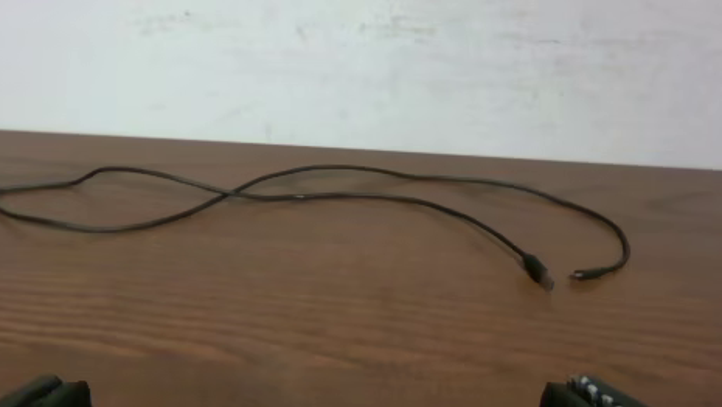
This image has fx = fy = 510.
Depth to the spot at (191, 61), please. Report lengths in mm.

557 mm, roughly.

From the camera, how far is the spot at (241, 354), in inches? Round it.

Depth: 12 in.

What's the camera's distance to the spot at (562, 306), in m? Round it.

Somewhere near 0.39 m.

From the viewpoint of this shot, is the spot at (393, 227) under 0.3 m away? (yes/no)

no

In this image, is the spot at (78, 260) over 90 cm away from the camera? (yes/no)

no

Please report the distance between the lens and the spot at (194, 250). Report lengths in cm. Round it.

41 cm from the camera.

